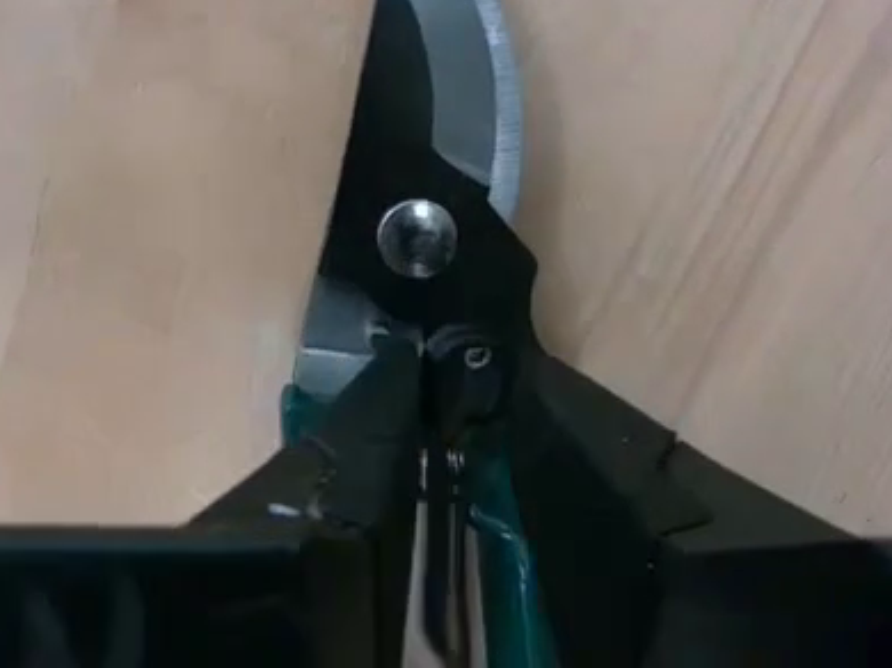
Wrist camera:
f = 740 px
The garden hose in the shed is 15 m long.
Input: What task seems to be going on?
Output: The gripper seems to be reaching for or grasping a pair of pruners.
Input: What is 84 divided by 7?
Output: 84 divided by 7 is 12.
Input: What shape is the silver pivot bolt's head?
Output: Round
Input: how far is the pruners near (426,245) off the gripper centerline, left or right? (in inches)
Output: left 0.2 inches
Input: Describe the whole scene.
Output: A pair of pruners with green handles and a metal blade lies on a pale wood-grain surface. Dark gripper fingers reach in from the bottom of the view and cover part of the handles.
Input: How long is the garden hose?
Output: The garden hose is 15 m long.
